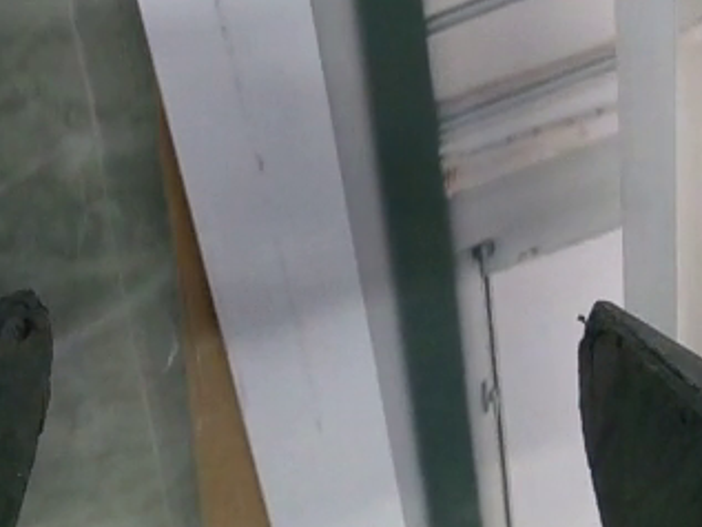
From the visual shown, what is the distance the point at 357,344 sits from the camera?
18.2 cm

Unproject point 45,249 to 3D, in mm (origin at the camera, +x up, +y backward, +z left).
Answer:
(2, -155, 49)

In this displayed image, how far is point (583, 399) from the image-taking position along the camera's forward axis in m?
0.145

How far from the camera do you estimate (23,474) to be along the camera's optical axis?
0.451ft

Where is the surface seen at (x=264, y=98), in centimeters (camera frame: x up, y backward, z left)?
(2.7, -15.7, 1.4)

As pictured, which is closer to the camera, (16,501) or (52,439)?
(16,501)

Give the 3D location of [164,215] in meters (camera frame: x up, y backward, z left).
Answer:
(0.008, -0.160, 0.031)

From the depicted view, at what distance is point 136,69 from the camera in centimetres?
14.9

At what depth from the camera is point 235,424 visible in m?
0.181

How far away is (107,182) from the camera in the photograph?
0.154m

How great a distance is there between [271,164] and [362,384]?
4.9cm

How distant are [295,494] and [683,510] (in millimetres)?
102

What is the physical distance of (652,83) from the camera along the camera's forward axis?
0.181m

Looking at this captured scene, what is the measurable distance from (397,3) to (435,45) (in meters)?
0.010

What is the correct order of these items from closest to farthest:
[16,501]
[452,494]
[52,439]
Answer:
[16,501] < [52,439] < [452,494]

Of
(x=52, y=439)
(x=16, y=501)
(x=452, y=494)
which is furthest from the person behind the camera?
(x=452, y=494)

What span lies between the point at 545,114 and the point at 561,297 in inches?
1.55

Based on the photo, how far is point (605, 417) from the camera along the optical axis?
13.3 cm

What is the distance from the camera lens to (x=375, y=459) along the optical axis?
0.193 m

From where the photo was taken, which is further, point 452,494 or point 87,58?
point 452,494

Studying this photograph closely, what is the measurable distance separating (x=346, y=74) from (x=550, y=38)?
3.9 centimetres

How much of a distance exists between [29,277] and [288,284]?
44 mm

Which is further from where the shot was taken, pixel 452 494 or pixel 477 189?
pixel 452 494
